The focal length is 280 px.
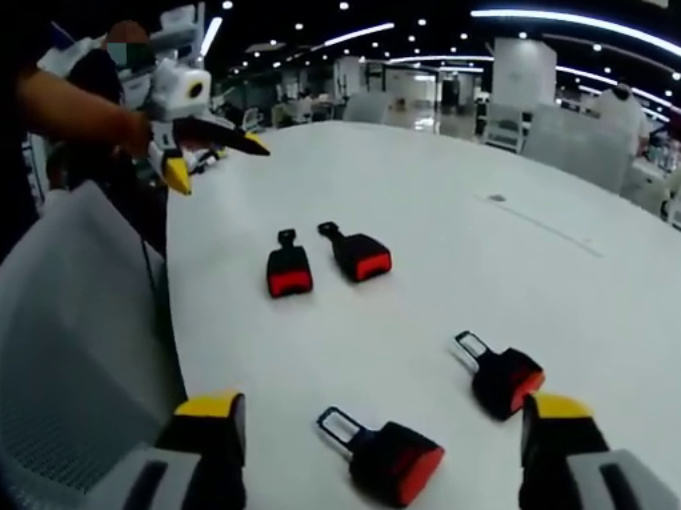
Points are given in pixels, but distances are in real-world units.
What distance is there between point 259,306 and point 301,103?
19.589 feet

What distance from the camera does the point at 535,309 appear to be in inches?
10.09

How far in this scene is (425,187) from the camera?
0.582 m

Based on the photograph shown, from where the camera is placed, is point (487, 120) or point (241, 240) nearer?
point (241, 240)

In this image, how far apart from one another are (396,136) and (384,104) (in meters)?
0.564

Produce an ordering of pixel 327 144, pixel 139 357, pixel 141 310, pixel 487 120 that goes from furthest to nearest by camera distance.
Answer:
pixel 487 120
pixel 327 144
pixel 141 310
pixel 139 357

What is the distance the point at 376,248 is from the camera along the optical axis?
0.326 metres

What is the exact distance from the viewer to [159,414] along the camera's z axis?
7.14 inches

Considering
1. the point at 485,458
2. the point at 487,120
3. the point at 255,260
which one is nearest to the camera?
the point at 485,458

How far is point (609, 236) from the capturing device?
0.385 m

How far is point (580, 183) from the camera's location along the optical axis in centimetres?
68.8

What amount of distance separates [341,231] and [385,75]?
6638 mm

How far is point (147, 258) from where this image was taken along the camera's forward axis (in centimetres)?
36.9

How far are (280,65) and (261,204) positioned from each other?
6979 millimetres

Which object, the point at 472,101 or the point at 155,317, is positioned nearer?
the point at 155,317

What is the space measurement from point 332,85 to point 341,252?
6883 mm

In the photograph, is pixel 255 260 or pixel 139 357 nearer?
pixel 139 357

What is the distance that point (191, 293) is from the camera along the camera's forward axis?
0.328 m

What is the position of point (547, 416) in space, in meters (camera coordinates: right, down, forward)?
(0.074, 0.058, 0.069)

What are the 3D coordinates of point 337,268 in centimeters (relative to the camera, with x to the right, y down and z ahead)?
(-0.3, 1.6, 35.0)

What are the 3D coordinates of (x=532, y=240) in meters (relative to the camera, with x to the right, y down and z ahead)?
(0.308, -0.029, 0.380)

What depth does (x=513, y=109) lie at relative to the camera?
2392 millimetres

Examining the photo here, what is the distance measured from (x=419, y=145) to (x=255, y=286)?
0.872m
